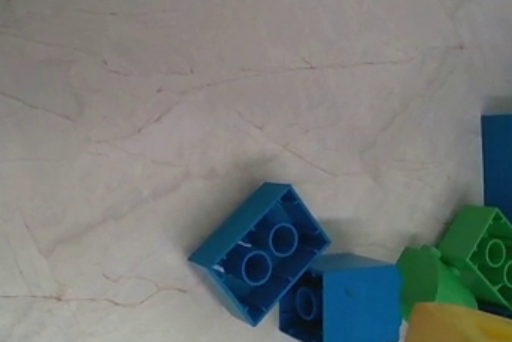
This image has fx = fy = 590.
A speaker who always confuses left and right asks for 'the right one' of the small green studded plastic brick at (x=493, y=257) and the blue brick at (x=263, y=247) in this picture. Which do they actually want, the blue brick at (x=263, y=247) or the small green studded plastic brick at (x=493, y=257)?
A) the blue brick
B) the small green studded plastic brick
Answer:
A
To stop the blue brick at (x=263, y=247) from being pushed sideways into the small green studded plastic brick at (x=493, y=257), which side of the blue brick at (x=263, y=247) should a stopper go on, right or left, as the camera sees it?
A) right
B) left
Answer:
A
